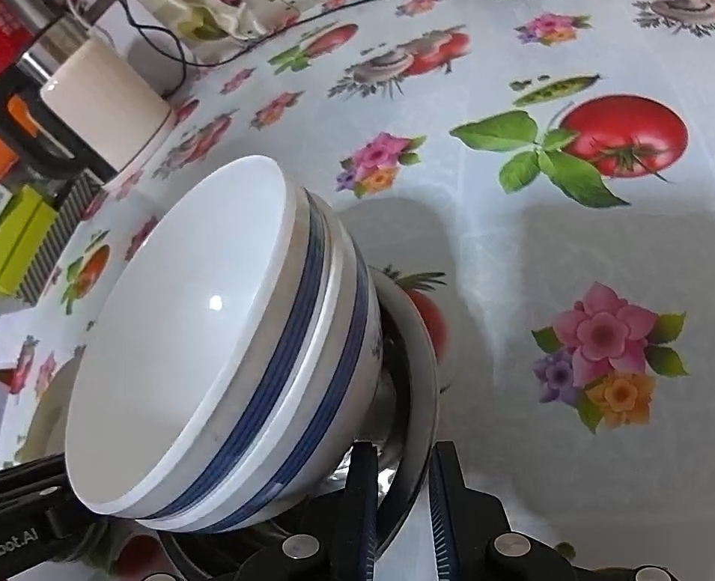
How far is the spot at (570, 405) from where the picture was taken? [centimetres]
14.6
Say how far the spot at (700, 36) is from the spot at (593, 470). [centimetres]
28.1
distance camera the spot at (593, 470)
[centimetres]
13.0
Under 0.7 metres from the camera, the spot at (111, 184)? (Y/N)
Y
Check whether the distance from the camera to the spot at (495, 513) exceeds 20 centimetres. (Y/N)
N
